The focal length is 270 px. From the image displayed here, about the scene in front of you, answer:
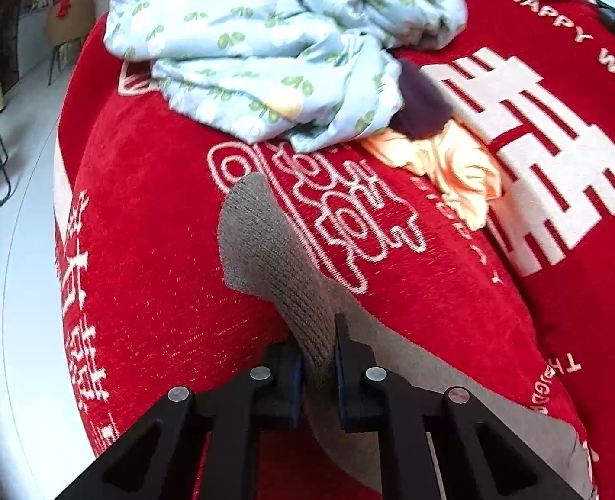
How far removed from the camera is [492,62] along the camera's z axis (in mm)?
300

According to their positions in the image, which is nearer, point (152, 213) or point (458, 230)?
point (152, 213)

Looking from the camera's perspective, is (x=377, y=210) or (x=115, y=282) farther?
(x=377, y=210)

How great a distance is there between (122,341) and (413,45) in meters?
0.55

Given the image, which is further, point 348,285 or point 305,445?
point 348,285

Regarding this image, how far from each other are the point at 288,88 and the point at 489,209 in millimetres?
330

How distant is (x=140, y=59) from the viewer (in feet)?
0.82

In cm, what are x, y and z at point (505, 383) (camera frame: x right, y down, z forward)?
(20.0, 13.6, 19.0)

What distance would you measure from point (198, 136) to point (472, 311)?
33.0 cm

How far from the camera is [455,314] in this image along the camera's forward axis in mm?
214

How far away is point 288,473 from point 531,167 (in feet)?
1.40

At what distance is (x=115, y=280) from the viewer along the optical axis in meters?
0.15

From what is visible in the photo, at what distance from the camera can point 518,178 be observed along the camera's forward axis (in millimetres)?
269

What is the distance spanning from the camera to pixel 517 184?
273 mm

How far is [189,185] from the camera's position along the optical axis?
8.08 inches

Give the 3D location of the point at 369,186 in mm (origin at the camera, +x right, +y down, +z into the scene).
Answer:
(65, -68, 273)

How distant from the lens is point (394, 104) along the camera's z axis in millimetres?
261
